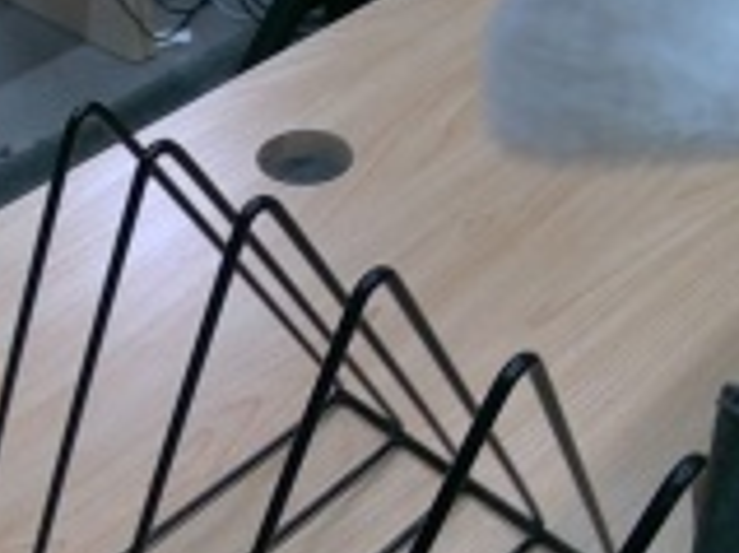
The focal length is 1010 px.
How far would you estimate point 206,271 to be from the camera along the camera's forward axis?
46.2 cm

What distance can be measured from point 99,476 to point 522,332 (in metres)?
0.18

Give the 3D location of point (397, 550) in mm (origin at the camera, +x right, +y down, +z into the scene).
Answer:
(9, 96, 353)

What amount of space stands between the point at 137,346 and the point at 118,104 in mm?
1315

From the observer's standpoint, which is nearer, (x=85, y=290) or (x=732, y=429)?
(x=732, y=429)

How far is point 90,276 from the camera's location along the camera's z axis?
457 mm

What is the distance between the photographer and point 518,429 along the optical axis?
0.40 meters

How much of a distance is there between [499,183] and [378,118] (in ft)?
0.27

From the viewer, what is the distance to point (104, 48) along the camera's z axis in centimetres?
179.7

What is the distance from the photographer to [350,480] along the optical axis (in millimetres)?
372

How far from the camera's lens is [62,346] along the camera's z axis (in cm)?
42.3

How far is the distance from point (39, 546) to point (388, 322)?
205 millimetres

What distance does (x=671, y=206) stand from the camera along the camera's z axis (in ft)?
1.66

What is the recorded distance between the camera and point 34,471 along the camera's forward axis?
0.37 meters

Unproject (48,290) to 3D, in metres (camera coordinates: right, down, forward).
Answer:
(-0.148, 0.006, 0.449)

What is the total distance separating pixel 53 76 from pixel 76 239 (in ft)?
4.43

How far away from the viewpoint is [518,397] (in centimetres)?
41.1

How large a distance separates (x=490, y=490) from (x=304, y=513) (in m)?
0.07

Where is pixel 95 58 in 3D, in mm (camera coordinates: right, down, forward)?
(-487, -385, 1766)
